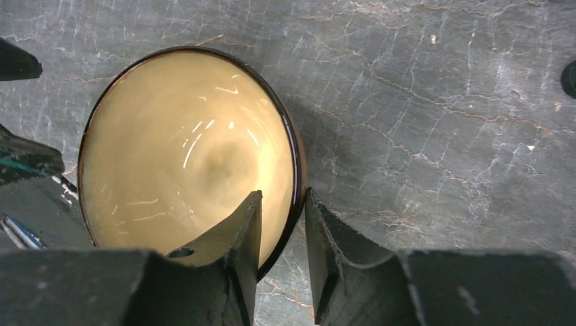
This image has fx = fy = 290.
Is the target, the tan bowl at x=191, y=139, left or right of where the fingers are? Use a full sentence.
To line up with the tan bowl, the gripper must shift left.
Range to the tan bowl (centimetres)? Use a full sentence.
Relative to the camera, the tan bowl sits at a depth of 19.0 centimetres.
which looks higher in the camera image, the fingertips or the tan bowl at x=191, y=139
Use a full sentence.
The tan bowl at x=191, y=139 is higher in the camera image.
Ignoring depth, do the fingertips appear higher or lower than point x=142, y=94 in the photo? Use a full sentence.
The fingertips are lower in the photo.
